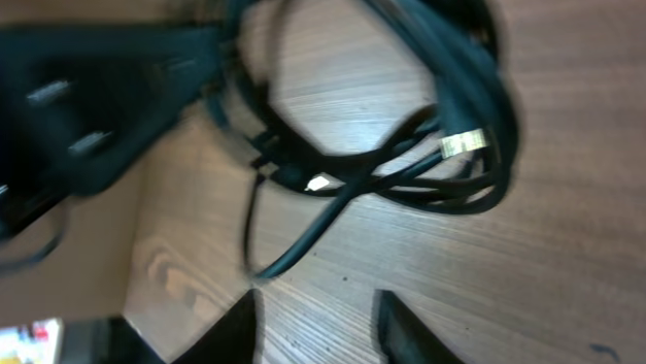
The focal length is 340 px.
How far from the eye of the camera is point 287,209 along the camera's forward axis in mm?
493

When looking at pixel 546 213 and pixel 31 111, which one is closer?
pixel 31 111

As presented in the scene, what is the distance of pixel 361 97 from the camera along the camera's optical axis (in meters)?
0.429

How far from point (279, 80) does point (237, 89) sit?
1.393 ft

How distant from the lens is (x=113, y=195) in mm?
799

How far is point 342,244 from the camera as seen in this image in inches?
16.61

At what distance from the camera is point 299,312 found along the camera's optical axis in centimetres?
45.8

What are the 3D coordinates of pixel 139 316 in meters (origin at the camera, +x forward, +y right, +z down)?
(0.782, -0.434, 0.317)

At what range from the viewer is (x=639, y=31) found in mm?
261

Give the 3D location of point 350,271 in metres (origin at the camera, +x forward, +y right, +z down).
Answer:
(0.409, 0.034, 0.110)

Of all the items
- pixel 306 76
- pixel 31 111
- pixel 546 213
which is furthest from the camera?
pixel 306 76

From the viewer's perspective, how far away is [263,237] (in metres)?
0.523

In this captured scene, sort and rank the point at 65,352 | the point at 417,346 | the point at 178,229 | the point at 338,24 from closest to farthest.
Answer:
the point at 417,346
the point at 338,24
the point at 178,229
the point at 65,352

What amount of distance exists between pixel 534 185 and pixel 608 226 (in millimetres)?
60

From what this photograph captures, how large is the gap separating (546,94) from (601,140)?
0.192 feet

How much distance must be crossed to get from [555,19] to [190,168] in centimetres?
64.1

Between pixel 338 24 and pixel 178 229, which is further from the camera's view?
pixel 178 229

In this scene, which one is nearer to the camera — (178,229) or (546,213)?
(546,213)

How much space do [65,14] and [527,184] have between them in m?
0.886

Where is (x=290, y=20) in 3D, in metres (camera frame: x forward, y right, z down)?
(0.539, -0.053, -0.262)

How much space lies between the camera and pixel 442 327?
0.332 metres

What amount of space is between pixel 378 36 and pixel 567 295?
340mm

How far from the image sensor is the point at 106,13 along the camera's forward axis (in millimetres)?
733
